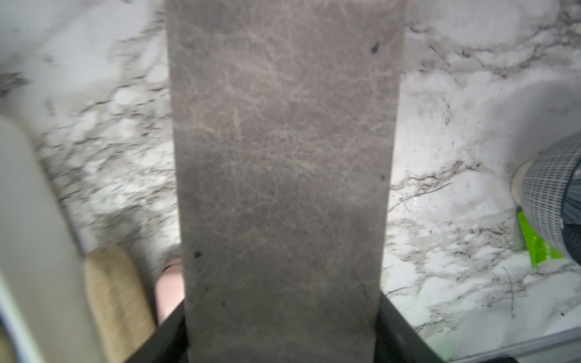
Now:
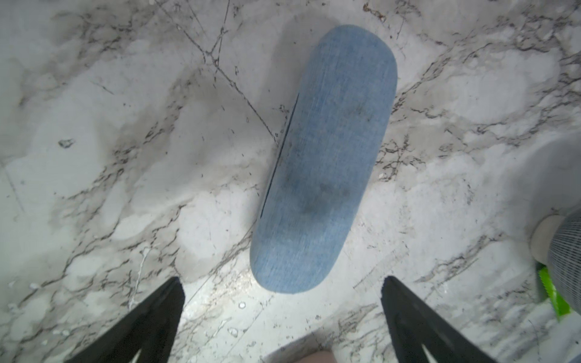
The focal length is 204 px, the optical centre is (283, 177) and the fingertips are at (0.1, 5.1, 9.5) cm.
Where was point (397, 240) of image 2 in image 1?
[369, 140]
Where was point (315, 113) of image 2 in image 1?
out of view
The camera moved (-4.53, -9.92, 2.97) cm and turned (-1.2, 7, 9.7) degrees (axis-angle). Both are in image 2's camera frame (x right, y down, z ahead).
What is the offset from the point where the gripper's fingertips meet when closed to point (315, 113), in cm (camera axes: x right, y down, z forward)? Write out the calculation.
Match in image 1: out of view, so can't triangulate
Estimated depth ≈ 10.8 cm
Right of the camera ≈ 1.7 cm
Down from the camera ≈ -3.2 cm
From the fingertips = (right, down, depth) − fingertips = (1.7, -3.2, 10.8) − (0.1, 5.1, 9.5) = (1.6, -8.3, 1.3) cm
Would closing now pinch that exact spot? no
